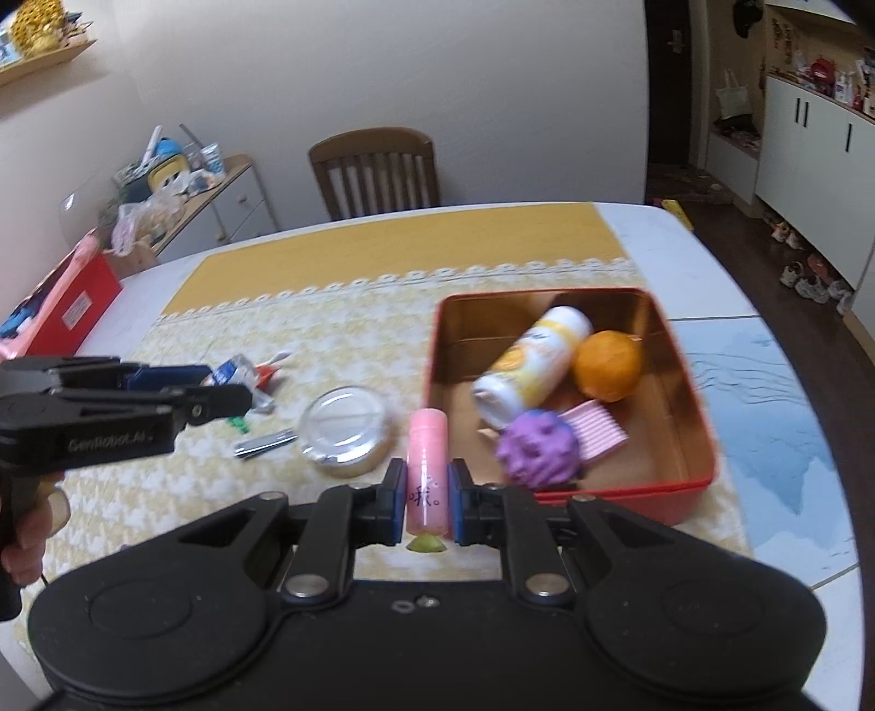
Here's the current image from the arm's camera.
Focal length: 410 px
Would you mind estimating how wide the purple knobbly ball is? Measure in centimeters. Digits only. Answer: 4.8
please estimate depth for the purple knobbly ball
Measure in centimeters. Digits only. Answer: 23.3
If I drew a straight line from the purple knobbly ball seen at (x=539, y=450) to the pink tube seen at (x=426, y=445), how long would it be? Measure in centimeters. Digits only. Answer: 11.2
